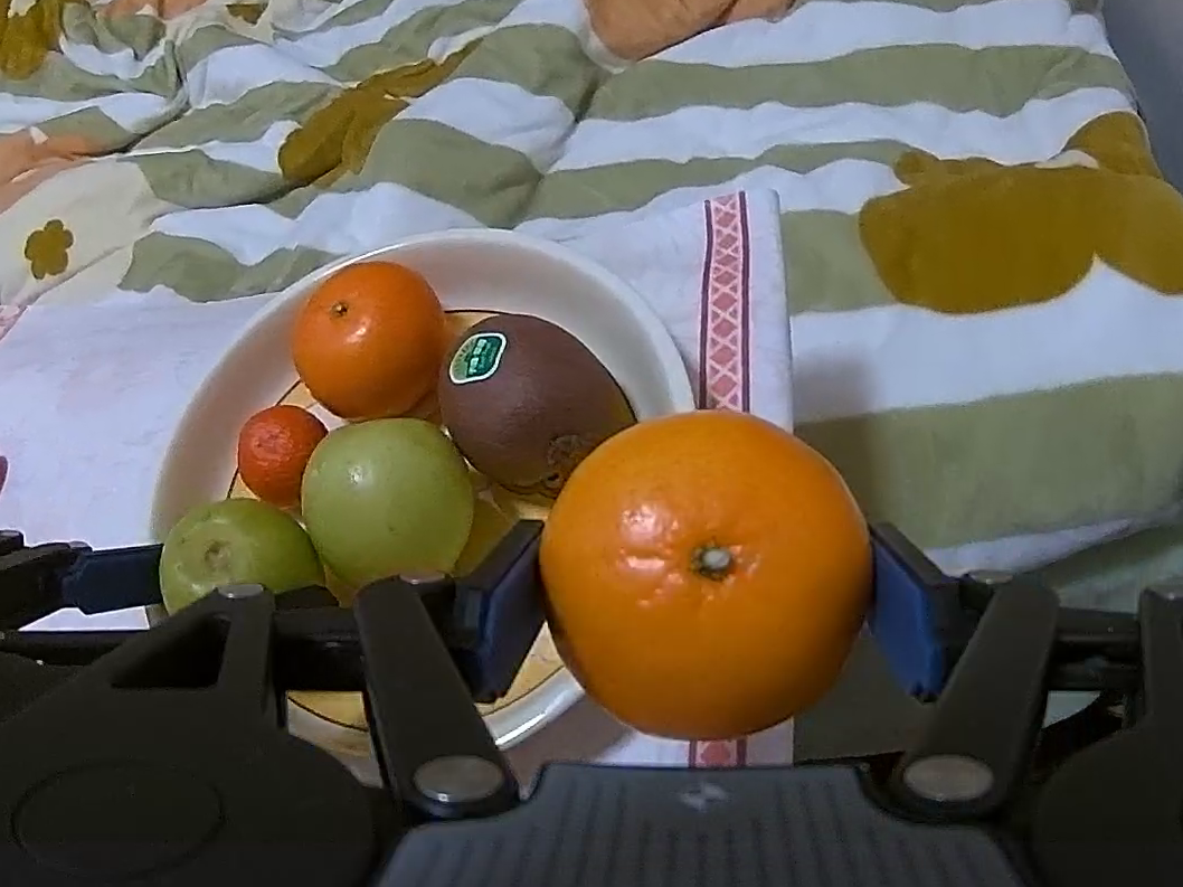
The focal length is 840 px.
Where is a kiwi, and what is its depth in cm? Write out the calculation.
Position in the image: (526, 402)
Endpoints: (465, 457), (583, 344)
Span in pixels = √((583 - 465)² + (457 - 344)²) = 163 px
True span ≈ 5.1 cm
Depth = focal length × true span / span in pixels = 840 × 5.1 / 163 = 26.3 cm
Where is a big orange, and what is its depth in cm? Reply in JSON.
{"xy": [706, 553], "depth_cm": 11.3}
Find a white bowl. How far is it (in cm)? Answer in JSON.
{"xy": [476, 270], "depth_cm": 30.7}
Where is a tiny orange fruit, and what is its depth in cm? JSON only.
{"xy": [370, 336], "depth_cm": 26.7}
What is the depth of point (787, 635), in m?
0.112
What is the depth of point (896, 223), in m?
0.479
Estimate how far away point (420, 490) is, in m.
0.226
